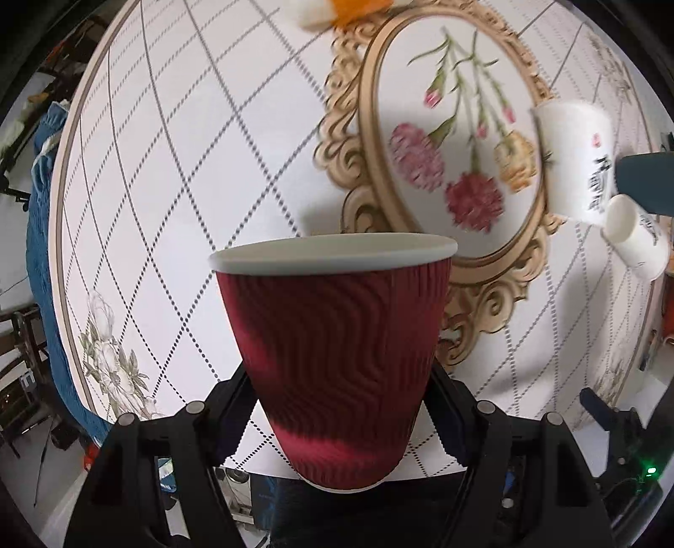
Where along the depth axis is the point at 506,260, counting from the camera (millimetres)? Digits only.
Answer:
173
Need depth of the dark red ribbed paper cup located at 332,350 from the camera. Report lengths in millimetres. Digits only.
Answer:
63
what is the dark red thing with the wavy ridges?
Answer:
it's a disposable cup with a pale rim.
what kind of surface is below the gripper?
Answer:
it's a white tabletop or table cover with a dotted diamond pattern and a floral design.
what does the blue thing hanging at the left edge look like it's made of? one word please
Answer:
fabric
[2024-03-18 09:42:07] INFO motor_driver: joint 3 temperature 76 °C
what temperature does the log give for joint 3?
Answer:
76 °c
